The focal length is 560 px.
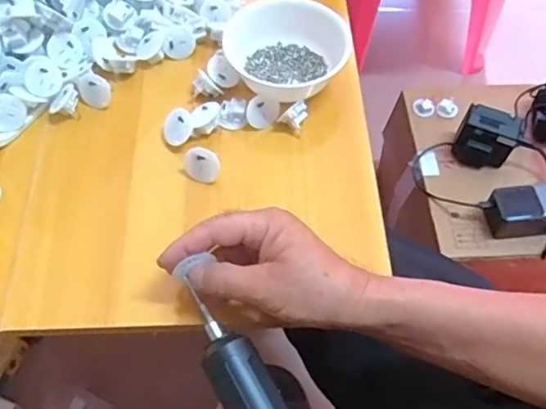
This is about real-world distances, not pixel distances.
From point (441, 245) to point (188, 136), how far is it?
434 millimetres

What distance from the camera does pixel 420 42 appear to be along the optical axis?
54.20 inches

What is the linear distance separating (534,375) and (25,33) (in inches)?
20.04

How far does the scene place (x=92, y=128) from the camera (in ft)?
1.709

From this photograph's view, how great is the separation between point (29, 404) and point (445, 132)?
2.459ft

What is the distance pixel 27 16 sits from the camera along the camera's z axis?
0.511m

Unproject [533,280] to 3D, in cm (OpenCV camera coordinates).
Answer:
(36.1, 10.6, 77.7)

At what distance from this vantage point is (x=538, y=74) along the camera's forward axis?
4.987 feet

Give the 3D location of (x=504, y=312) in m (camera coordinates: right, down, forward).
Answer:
(0.152, 0.071, 0.368)

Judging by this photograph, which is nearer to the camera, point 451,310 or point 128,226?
point 451,310

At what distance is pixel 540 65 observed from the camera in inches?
58.69

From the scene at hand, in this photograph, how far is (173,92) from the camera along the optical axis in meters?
0.548

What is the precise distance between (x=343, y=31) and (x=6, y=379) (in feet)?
2.369

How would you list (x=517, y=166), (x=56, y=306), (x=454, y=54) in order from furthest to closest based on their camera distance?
(x=454, y=54)
(x=517, y=166)
(x=56, y=306)

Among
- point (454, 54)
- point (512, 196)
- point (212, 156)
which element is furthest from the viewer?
point (454, 54)

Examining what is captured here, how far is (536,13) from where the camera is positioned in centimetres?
138.1

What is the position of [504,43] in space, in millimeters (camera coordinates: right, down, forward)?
(613, -425, 1483)

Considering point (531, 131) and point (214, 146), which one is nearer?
point (214, 146)

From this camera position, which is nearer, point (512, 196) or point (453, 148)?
point (512, 196)

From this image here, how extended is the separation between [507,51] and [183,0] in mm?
1178

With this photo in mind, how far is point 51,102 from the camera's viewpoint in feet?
1.699

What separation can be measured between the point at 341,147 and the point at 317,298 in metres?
0.190

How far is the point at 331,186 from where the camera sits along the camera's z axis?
503 millimetres
